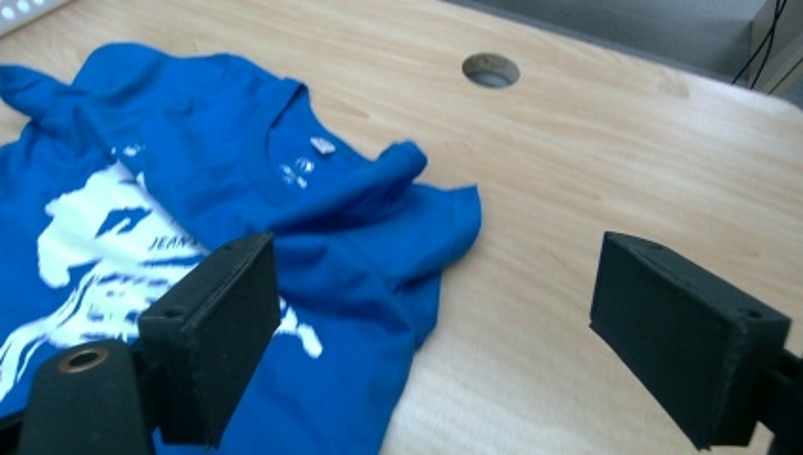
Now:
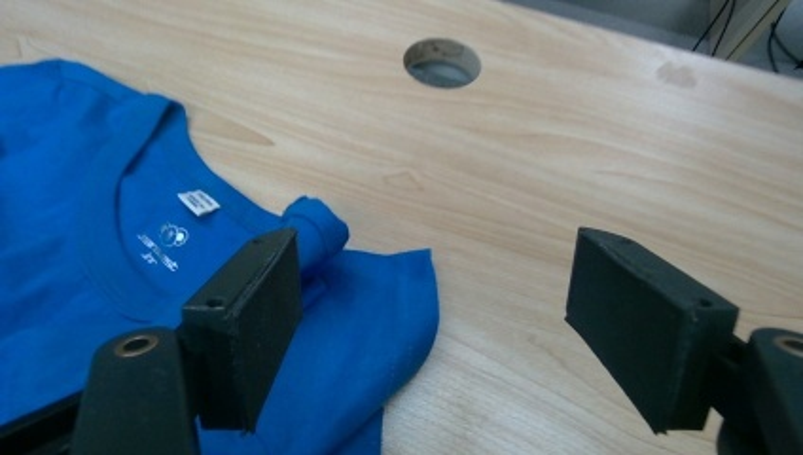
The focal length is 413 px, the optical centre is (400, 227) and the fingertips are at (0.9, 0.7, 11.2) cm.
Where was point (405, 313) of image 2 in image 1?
[455, 224]
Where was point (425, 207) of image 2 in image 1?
[473, 163]
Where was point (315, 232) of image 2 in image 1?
[407, 157]
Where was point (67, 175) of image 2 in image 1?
[233, 126]
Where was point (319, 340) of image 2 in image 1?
[400, 231]
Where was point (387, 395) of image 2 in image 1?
[442, 266]
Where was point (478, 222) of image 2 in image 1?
[510, 175]
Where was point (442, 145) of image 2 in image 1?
[487, 125]
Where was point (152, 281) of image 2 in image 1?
[290, 192]
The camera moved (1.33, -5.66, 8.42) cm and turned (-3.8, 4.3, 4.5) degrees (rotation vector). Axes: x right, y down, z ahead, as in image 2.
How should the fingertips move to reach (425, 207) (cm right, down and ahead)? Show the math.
Match in image 1: (473, 163)
Lens distortion: small
Without the rotation = (473, 163) rotated by (3.8, -4.3, -4.5) degrees = (436, 131)
Disparity in y = 131 − 207 = -76 px
Pixels from centre = 131 − 227 = -96 px
Depth = (focal length × move down − pixels from centre × move ahead) / disparity = (413 × (-5.66) − (-96) × 8.42) / (-76) = (-2337.58 − (-808.32)) / (-76) = -1529.26 / (-76) = 20.1 cm
Right of the camera = (x − centre x) × depth / focal length = (425 − 400) × 20.1 / 413 = 1.2 cm
Down from the camera = (y − centre y) × depth / focal length = (207 − 227) × 20.1 / 413 = -1.0 cm
Offset = (right, down, depth) − fingertips = (1.2, -1.0, 20.1) − (0.9, 0.7, 11.2) = (0.3, -1.7, 8.9) cm
Would closing now pinch that exact spot? no
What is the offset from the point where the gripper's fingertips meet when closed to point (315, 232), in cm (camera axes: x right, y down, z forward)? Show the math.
Match in image 1: (407, 157)
Lens distortion: small
Without the rotation = (407, 157) rotated by (3.8, -4.3, -4.5) degrees = (369, 129)
Disparity in y = 129 − 232 = -103 px
Pixels from centre = 129 − 227 = -98 px
Depth = (focal length × move down − pixels from centre × move ahead) / disparity = (413 × (-5.66) − (-98) × 8.42) / (-103) = (-2337.58 − (-825.16)) / (-103) = -1512.42 / (-103) = 14.7 cm
Right of the camera = (x − centre x) × depth / focal length = (315 − 400) × 14.7 / 413 = -3.0 cm
Down from the camera = (y − centre y) × depth / focal length = (232 − 227) × 14.7 / 413 = 0.2 cm
Offset = (right, down, depth) − fingertips = (-3.0, 0.2, 14.7) − (0.9, 0.7, 11.2) = (-3.9, -0.5, 3.5) cm
Would closing now pinch that exact spot? no
